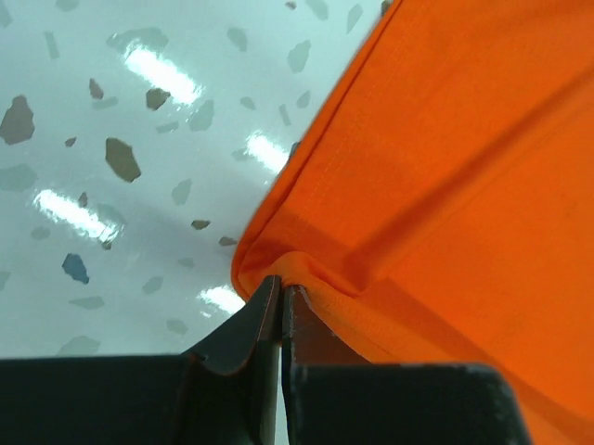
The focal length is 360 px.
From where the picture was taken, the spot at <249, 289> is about 195 mm away.
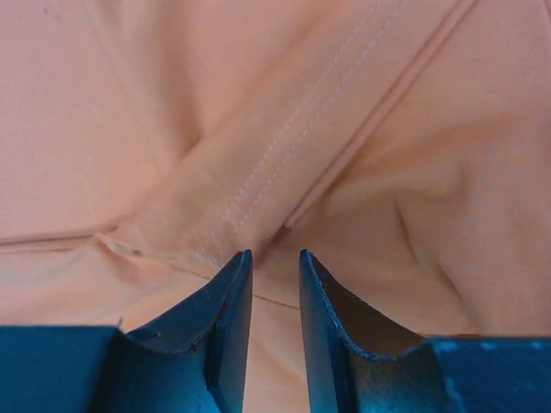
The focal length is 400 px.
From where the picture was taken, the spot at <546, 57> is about 123 mm away.
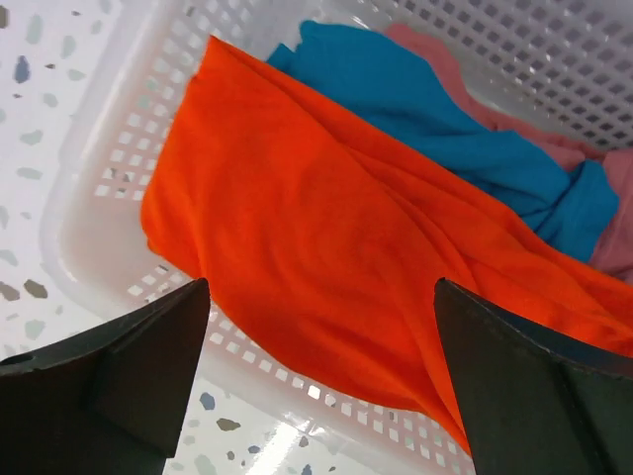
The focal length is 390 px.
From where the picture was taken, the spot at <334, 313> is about 220 mm away.
